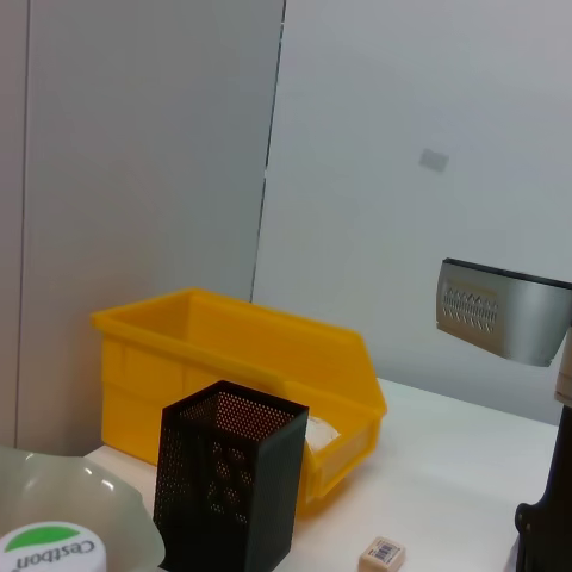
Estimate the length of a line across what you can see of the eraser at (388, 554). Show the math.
True size: about 3.0 cm
Opposite edges: (362, 554), (404, 554)
Apparent size = 404 - 362 = 42 px
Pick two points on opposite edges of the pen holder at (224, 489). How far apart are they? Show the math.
True size: about 9.5 cm
Opposite edges: (157, 472), (298, 485)
Apparent size = sqrt((298 - 157)^2 + (485 - 472)^2) = 142 px
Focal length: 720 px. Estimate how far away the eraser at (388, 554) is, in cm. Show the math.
Distance = focal length * true size / apparent size = 720 * 3.0 / 42 = 51.4 cm
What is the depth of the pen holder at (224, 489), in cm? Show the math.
Distance = focal length * true size / apparent size = 720 * 9.5 / 142 = 48.2 cm
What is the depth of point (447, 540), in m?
0.549
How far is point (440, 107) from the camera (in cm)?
82.6
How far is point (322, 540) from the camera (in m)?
0.531
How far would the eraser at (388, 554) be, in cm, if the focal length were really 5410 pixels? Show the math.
Distance = focal length * true size / apparent size = 5410 * 3.0 / 42 = 386.4 cm
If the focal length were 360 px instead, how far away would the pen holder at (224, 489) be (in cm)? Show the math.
Distance = focal length * true size / apparent size = 360 * 9.5 / 142 = 24.1 cm
